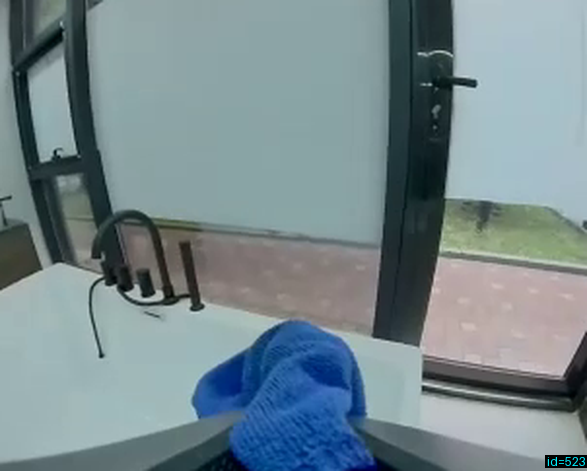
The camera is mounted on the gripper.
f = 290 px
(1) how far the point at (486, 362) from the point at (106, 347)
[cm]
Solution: approximately 150.8 centimetres
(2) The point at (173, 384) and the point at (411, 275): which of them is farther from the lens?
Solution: the point at (411, 275)
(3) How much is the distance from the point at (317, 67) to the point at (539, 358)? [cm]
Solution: approximately 139.0 centimetres
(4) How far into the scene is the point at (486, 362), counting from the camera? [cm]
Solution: approximately 99.9 centimetres
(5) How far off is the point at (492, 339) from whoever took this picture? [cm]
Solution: approximately 96.5 centimetres
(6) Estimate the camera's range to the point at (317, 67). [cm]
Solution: approximately 92.2 centimetres
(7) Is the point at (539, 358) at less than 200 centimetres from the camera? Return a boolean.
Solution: true
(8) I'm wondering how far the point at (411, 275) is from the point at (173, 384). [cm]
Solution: approximately 86.9 centimetres
